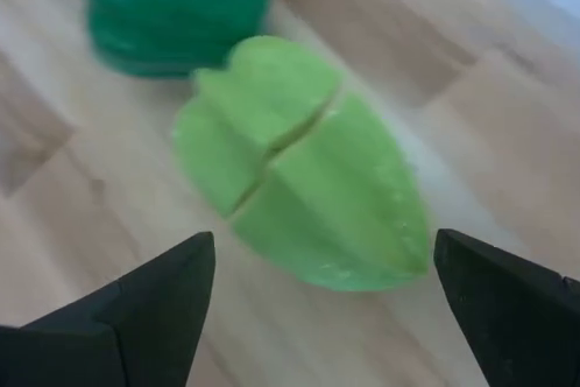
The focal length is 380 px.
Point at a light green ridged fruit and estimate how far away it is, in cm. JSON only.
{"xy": [295, 166], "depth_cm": 8.8}
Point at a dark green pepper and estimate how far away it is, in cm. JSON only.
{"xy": [170, 14], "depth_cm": 11.2}
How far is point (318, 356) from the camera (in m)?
0.120
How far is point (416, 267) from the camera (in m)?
0.095
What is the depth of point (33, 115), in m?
0.153
